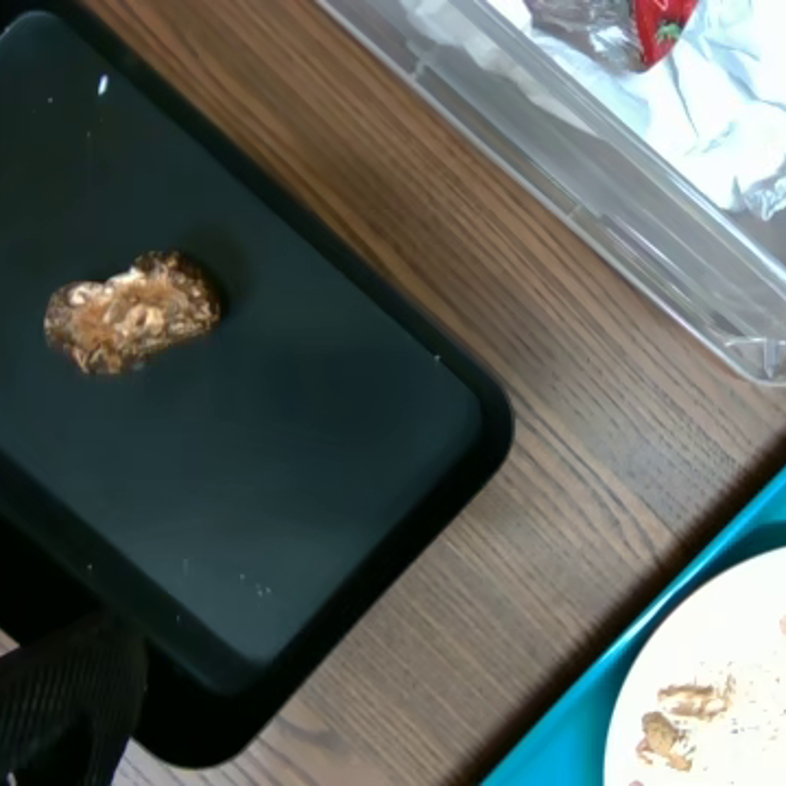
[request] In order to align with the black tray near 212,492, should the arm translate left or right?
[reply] left
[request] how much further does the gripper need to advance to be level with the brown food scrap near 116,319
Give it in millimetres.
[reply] 186
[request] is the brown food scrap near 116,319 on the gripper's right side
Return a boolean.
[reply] False
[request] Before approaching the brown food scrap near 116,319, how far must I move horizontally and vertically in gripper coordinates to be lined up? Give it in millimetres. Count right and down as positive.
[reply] -142, 22
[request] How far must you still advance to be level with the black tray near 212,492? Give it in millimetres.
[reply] 177
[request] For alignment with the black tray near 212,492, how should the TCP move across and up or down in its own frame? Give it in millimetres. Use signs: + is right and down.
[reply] -114, 95
